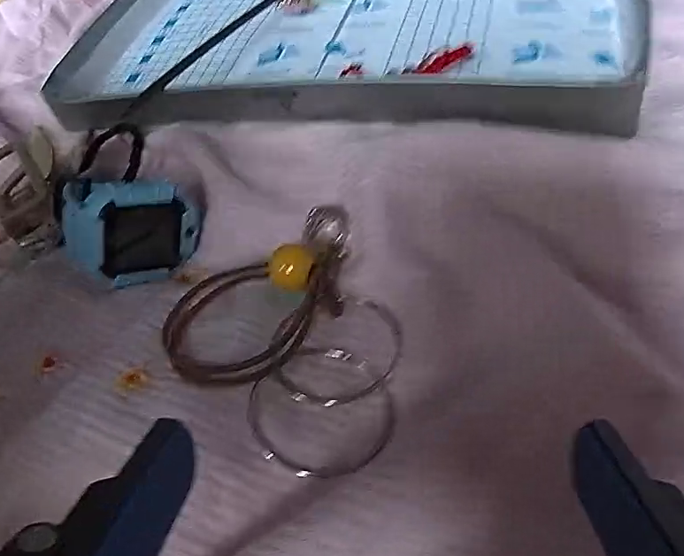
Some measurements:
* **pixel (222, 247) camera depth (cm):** 22
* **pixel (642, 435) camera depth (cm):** 13
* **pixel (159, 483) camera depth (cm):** 9
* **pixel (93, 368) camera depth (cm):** 18
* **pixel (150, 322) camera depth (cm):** 19
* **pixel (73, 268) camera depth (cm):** 22
